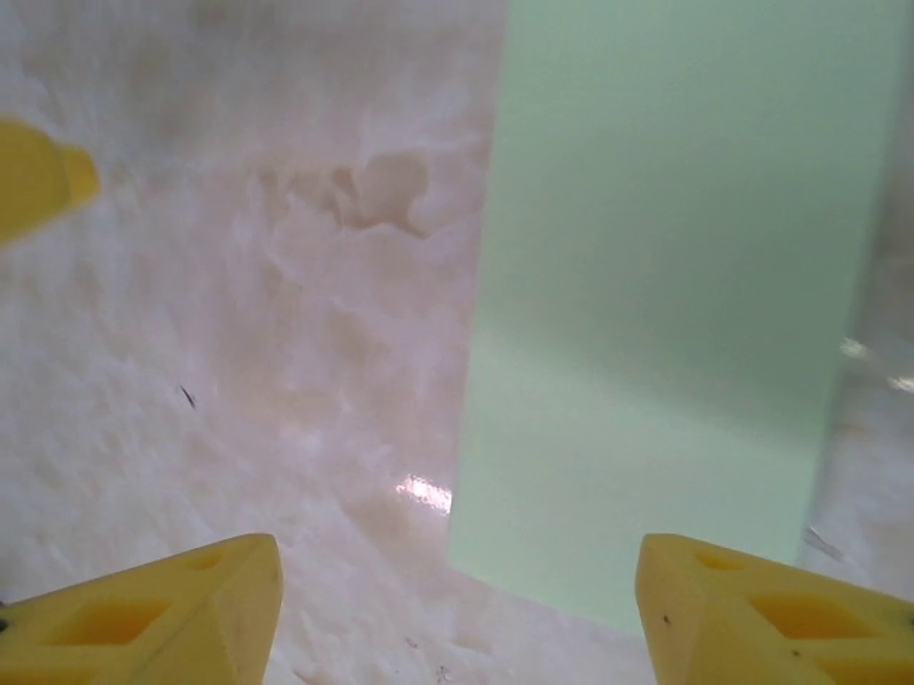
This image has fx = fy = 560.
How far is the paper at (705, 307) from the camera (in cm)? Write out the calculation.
True size ≈ 9.9 cm
Edges: (479, 281), (848, 325)
Size in the image = √((848 - 479)² + (325 - 281)²) = 372 px
Depth = focal length · true size / size in the image = 560 · 9.9 / 372 = 14.9 cm
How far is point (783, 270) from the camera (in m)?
0.141
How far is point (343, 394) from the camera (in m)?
0.206
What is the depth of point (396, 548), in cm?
19.9
